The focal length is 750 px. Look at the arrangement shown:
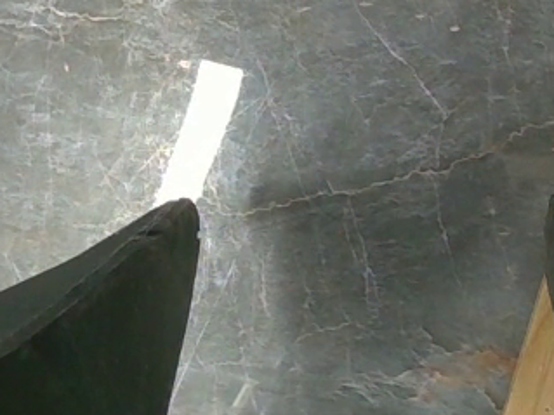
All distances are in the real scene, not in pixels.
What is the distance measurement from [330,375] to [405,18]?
0.08 metres

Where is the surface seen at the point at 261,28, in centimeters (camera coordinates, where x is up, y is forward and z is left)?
(4.0, 16.7, 0.3)

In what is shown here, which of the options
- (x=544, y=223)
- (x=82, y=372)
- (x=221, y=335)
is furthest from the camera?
(x=221, y=335)

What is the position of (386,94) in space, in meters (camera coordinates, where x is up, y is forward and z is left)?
(0.025, 0.161, -0.024)

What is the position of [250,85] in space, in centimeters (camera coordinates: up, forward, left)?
(2.7, 16.9, 0.5)

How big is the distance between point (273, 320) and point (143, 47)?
6.9 cm

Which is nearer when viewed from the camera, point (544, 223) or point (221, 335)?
point (544, 223)

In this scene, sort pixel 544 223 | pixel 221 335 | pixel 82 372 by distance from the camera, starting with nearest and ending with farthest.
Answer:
pixel 82 372, pixel 544 223, pixel 221 335

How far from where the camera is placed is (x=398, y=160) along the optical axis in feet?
0.53

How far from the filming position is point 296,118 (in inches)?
6.59

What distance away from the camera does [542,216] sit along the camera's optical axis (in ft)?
0.51

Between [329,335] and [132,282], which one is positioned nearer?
[132,282]

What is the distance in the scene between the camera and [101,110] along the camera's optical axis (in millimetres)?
180

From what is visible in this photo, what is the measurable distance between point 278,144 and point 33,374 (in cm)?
9.3

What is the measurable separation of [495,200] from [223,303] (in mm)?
67

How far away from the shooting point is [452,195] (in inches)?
6.31

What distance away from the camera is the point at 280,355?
0.18 meters

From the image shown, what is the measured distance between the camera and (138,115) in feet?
0.58

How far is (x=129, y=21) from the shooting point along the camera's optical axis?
6.89 inches

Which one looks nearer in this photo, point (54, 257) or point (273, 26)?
point (273, 26)

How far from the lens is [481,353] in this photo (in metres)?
0.16

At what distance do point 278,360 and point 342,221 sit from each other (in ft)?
0.12

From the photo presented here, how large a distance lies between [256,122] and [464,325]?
0.07 metres
